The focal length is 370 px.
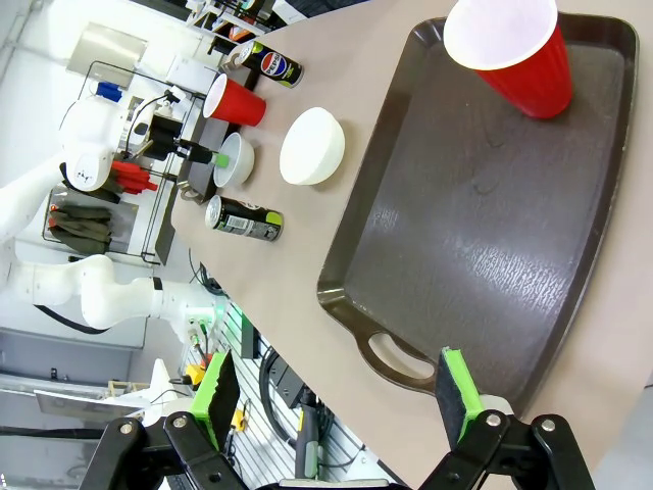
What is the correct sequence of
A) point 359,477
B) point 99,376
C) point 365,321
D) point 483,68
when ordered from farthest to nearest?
point 99,376 > point 359,477 > point 365,321 > point 483,68

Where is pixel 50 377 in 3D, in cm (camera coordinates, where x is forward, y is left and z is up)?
(367.0, 368.4, -162.4)

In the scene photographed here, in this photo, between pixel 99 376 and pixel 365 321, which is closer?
pixel 365 321

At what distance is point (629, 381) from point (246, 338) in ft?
2.650

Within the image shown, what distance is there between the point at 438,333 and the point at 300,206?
30.2cm

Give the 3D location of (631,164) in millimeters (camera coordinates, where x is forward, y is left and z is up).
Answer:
(225, -244, 72)

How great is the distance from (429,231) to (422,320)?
0.091 metres

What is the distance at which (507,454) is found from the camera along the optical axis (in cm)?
8.2

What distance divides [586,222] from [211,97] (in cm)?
70.2

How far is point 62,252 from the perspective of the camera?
12.231 ft

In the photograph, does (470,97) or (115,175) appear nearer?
(470,97)

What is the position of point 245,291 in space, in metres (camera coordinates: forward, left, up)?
(0.646, 0.153, -0.068)

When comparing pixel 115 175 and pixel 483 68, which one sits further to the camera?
pixel 115 175

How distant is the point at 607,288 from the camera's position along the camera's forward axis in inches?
9.15

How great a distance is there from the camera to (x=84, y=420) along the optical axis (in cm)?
79.2

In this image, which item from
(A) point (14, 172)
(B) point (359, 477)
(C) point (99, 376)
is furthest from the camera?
(C) point (99, 376)

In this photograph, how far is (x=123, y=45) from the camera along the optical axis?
3235 mm

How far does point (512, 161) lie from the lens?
31.2 cm

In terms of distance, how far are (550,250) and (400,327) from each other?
0.571 feet

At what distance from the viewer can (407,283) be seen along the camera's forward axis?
0.383 meters

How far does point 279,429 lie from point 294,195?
0.504 metres

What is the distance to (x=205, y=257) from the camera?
0.824 metres

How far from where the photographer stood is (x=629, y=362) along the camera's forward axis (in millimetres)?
207
